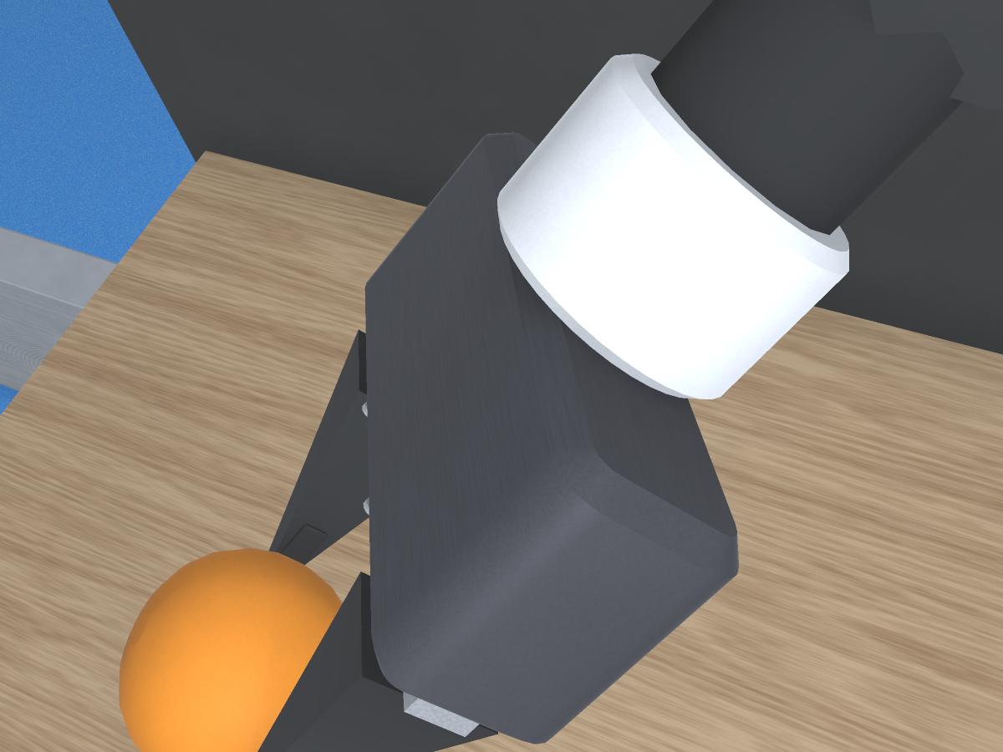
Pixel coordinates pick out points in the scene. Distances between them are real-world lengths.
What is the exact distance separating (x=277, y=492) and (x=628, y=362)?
290mm

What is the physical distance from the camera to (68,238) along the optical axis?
6.304 feet

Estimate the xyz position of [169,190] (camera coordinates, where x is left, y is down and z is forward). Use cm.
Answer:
(53.0, -29.5, 194.1)

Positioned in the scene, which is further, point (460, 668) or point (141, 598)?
point (141, 598)

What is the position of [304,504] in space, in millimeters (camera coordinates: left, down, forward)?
(51, 33, 317)

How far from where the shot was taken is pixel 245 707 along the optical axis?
0.276 metres

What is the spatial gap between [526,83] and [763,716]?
242mm

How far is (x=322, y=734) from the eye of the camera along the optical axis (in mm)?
247

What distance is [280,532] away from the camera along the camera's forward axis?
0.327 m

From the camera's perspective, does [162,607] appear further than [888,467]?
No

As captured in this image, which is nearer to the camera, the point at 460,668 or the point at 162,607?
the point at 460,668

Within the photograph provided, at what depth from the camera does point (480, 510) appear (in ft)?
0.675

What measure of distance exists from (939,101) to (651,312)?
0.201 feet

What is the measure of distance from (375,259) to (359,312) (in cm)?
3.0

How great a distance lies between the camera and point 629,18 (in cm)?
40.9

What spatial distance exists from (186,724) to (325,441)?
0.077 meters

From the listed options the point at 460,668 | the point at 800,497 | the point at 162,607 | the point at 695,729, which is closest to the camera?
the point at 460,668

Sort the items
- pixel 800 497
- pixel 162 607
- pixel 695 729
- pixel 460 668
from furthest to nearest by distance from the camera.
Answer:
pixel 800 497 → pixel 695 729 → pixel 162 607 → pixel 460 668

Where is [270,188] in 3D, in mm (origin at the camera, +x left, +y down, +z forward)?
(111, -90, 585)

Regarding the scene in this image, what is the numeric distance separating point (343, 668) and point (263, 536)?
248 millimetres

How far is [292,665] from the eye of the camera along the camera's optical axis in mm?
281

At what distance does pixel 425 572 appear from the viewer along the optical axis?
0.211 meters

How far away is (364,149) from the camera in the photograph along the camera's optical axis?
0.544 meters
